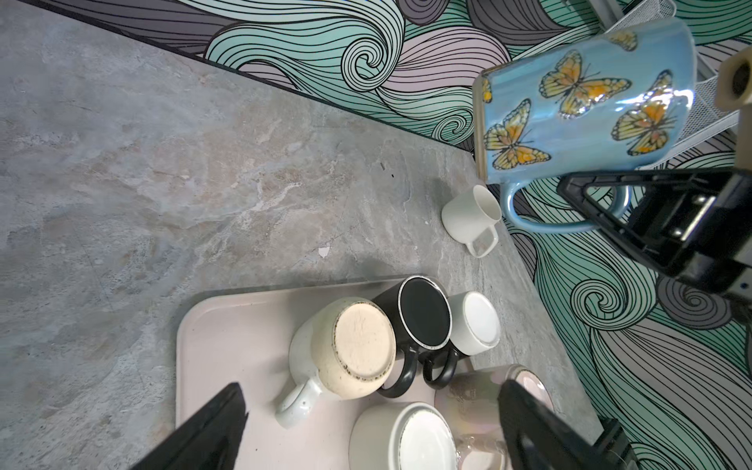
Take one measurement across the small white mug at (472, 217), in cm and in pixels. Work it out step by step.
Real span ≈ 11.7 cm
Edge pixels: (457, 196), (494, 246)
Apparent span = sqrt((494 - 457)^2 + (246 - 196)^2) = 62 px
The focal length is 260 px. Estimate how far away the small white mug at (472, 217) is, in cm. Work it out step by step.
Distance = focal length * real span / apparent span = 260 * 11.7 / 62 = 49.1 cm
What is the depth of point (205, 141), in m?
0.359
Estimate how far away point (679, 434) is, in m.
0.525
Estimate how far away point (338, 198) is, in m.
0.440
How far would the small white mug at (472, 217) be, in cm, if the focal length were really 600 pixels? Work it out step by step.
Distance = focal length * real span / apparent span = 600 * 11.7 / 62 = 113.2 cm
